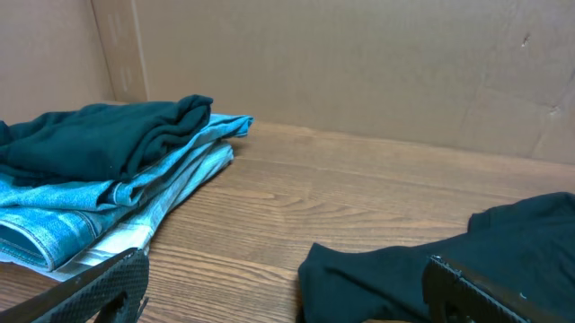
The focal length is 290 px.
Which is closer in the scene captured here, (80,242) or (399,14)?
(80,242)

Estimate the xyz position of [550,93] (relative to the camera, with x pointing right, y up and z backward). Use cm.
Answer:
(46.9, 12.4, -51.9)

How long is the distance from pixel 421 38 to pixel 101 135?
20.14 inches

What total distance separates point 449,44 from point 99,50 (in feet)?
2.310

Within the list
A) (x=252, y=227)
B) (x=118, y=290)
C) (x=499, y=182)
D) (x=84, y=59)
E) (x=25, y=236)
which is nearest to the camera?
(x=118, y=290)

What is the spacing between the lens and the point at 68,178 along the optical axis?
26.1cm

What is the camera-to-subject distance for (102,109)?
34.7 cm

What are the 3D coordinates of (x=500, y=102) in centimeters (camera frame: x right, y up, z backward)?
(39.5, 11.2, -53.9)

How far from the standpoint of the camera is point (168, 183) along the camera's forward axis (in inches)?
12.85

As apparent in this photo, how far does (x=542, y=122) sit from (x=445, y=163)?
20.9 cm

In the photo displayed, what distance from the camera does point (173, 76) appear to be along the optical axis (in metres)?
0.624

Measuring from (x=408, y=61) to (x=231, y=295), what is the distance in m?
0.488

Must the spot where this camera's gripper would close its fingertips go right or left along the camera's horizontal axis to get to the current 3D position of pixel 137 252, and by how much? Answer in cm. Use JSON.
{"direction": "left", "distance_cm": 4.6}

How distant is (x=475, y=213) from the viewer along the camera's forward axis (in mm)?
406

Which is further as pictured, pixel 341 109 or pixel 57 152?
pixel 341 109

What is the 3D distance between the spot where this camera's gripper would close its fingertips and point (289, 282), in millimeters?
210

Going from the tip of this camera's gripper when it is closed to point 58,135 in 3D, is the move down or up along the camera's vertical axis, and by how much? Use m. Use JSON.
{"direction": "up", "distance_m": 0.059}

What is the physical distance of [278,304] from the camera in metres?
0.265

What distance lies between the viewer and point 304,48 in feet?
1.805

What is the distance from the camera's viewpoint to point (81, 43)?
0.583 metres

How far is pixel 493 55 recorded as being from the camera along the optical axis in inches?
19.84

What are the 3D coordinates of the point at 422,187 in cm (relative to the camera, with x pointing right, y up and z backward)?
(20.8, -4.0, -45.4)

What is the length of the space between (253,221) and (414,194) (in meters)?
0.246

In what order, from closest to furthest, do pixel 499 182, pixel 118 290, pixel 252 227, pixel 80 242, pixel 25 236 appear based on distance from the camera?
pixel 118 290 < pixel 25 236 < pixel 80 242 < pixel 252 227 < pixel 499 182

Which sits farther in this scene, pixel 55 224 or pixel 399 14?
pixel 399 14

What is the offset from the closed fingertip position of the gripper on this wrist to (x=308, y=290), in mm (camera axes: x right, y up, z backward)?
(19, -84, -172)

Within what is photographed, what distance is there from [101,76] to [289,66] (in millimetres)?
428
